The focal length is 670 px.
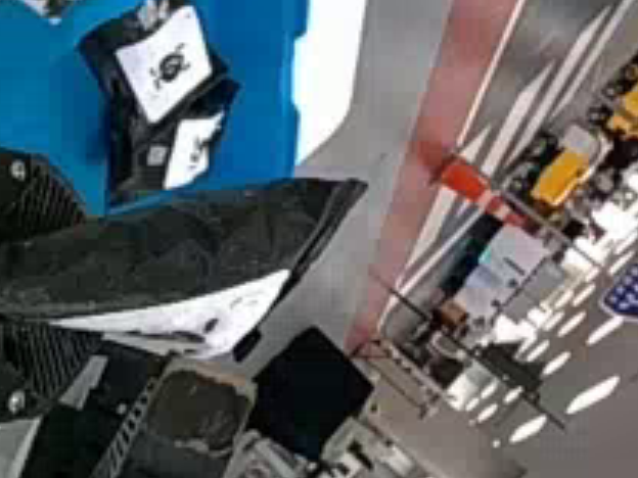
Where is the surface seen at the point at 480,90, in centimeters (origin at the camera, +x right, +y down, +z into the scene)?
(104.2, -96.0, 439.9)

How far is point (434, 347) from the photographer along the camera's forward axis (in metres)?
8.30

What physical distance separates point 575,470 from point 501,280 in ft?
10.57

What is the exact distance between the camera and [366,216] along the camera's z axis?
14.689 ft

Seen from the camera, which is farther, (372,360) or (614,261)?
(614,261)

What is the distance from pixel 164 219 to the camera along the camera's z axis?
6.15 inches

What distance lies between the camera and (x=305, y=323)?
5.09 metres

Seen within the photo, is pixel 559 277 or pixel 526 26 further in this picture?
pixel 559 277

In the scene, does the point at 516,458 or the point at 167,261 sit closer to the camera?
the point at 167,261

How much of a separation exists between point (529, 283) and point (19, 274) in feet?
28.98

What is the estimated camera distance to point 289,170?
613mm

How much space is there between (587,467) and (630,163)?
17.562 feet

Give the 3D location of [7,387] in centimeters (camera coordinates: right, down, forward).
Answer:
(-6.9, 3.3, 14.4)

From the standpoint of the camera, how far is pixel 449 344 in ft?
27.19

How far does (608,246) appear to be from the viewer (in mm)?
9047

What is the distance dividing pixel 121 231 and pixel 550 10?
4811 mm

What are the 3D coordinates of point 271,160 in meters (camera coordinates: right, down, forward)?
(-0.043, -0.069, 0.601)

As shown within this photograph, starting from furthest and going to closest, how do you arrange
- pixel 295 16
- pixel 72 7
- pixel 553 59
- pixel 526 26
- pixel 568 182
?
pixel 568 182
pixel 553 59
pixel 526 26
pixel 295 16
pixel 72 7

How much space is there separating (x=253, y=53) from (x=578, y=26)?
5.59 metres

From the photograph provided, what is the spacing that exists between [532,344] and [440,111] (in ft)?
17.71

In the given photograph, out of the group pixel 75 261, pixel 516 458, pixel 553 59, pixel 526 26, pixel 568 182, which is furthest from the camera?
pixel 568 182

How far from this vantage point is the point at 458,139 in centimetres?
489.5

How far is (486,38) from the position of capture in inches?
150.54
